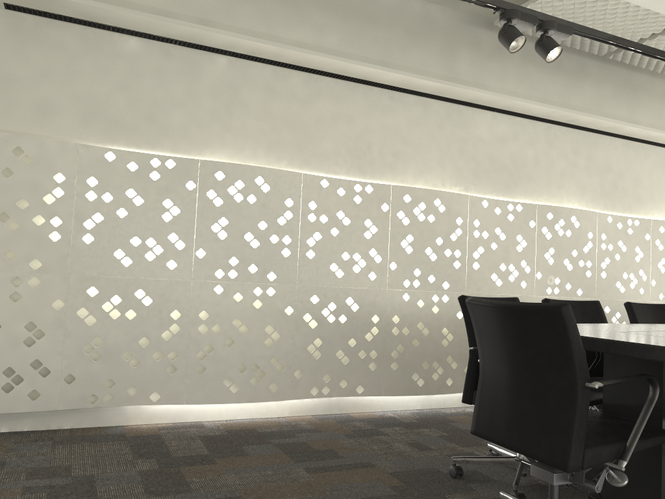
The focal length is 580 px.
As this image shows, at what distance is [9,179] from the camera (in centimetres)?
271

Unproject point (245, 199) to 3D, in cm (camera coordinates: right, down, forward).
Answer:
(-48, -28, 319)

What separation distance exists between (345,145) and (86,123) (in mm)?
1466

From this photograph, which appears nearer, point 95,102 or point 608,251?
point 95,102

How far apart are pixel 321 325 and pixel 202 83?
1.52 metres

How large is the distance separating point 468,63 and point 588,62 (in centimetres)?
115

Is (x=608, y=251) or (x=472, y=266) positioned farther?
(x=608, y=251)

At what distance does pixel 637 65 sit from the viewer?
465cm

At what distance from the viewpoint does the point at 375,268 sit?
3.51 metres

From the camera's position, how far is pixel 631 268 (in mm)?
4450

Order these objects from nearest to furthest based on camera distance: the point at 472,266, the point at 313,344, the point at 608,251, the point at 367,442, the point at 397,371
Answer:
the point at 367,442 < the point at 313,344 < the point at 397,371 < the point at 472,266 < the point at 608,251

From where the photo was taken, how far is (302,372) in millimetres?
3306

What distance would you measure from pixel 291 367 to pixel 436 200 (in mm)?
1450

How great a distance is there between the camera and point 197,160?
10.1ft

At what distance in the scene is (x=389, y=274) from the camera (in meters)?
3.56

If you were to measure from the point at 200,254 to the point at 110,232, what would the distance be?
485mm

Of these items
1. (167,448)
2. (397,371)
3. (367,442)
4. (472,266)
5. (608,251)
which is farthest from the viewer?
(608,251)

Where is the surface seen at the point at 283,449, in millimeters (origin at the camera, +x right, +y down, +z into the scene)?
(-226, 924, 2657)

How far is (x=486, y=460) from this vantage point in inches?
93.9

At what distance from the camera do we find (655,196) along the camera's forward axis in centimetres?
469

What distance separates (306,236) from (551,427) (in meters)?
1.99

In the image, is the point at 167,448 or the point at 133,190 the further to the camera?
the point at 133,190

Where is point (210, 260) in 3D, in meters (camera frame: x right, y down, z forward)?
(-0.66, 0.06, 3.11)
